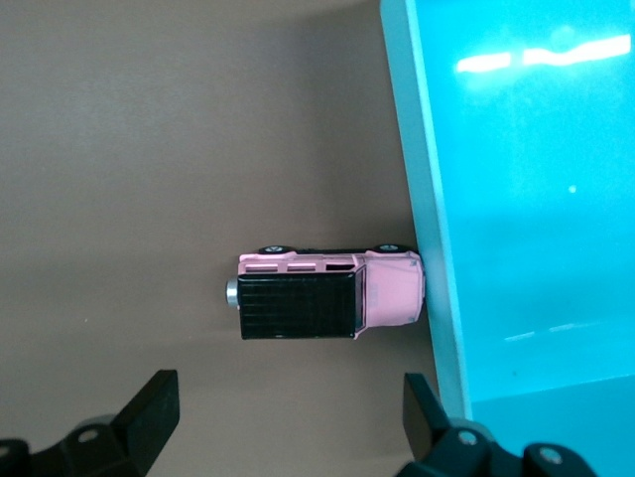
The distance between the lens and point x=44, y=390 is 30.0 cm.
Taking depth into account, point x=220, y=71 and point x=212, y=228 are 10.6 cm apart.
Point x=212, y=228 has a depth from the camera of 27.5 cm.
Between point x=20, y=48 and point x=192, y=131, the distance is 12.3 cm.
